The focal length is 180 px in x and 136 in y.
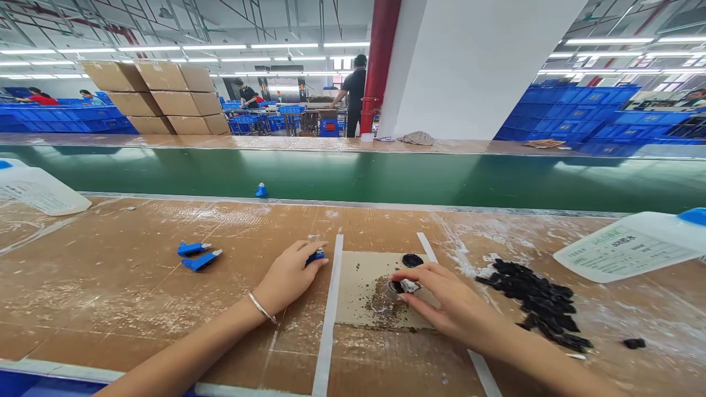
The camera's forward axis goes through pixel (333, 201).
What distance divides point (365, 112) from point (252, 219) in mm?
1806

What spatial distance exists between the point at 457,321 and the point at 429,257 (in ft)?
0.553

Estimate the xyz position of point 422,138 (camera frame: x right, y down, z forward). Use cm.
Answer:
(55.4, -52.1, 109.2)

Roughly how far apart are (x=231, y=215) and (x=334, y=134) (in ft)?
10.648

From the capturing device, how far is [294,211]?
46.5cm

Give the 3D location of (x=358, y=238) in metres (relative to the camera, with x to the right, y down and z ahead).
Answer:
(0.056, 0.105, 0.380)

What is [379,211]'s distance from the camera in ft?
1.529

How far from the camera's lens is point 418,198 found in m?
1.711

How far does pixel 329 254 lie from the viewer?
0.342 m

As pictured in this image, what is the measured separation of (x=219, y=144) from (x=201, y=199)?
0.776 metres

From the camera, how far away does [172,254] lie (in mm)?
351

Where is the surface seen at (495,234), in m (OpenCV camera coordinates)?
(0.362, 0.097, 0.393)

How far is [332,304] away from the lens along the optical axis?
10.26 inches

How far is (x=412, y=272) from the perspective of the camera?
211 millimetres

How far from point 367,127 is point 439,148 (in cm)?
92.4

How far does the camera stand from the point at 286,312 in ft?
0.833

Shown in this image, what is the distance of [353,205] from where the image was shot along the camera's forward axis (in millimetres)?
499

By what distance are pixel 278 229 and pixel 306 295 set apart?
0.188 metres

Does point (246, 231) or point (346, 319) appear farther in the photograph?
point (246, 231)
